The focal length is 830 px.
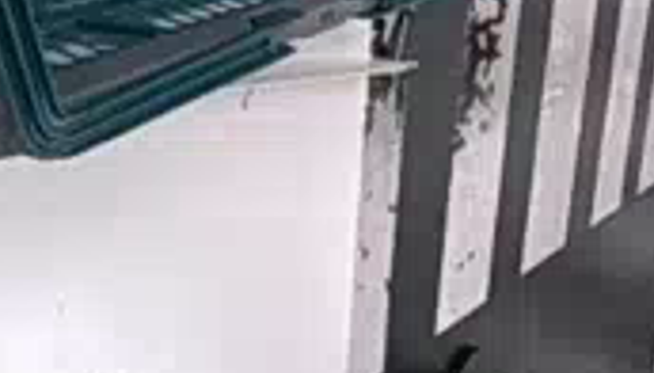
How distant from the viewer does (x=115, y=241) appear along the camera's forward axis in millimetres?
477

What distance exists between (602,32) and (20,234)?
3.517 metres

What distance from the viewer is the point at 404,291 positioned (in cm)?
245.6

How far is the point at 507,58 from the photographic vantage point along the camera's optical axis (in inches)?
107.88

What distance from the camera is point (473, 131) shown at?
262.2 cm

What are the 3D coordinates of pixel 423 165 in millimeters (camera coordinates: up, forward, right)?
(61, 2389, 287)

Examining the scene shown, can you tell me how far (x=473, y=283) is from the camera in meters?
2.867

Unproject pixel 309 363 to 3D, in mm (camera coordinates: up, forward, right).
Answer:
(-138, 658, -10)

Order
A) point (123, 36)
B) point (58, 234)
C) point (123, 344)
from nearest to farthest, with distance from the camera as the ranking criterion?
point (123, 36), point (58, 234), point (123, 344)

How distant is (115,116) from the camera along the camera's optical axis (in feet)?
0.788

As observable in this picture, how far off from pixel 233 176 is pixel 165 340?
0.107m

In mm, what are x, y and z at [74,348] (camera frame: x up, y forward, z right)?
(-85, 468, -129)

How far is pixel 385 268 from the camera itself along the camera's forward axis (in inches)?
91.43

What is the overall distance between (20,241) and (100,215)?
0.151ft

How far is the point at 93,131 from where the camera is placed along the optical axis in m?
0.233

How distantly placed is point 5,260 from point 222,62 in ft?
0.661

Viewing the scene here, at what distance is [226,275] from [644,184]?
4759mm

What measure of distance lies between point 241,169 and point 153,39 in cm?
26.1

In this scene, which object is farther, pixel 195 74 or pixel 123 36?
pixel 123 36

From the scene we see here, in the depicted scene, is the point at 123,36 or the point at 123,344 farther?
the point at 123,344

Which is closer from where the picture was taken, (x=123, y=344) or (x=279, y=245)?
(x=123, y=344)

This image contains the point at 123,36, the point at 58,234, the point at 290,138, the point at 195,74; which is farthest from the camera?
the point at 290,138

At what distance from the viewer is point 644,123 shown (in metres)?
4.559
